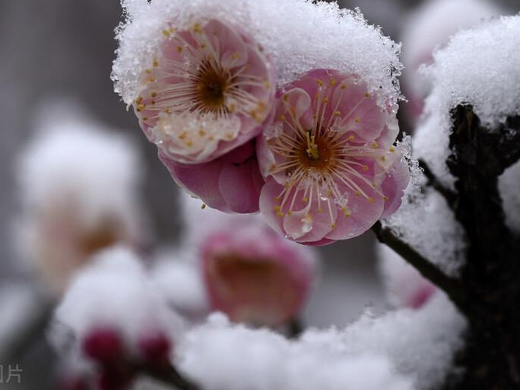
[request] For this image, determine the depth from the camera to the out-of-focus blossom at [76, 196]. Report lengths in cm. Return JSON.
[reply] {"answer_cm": 20.7}
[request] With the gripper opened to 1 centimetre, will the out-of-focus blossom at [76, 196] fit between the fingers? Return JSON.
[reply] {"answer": false}
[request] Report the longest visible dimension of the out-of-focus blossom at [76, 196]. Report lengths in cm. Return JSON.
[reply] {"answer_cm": 2.9}
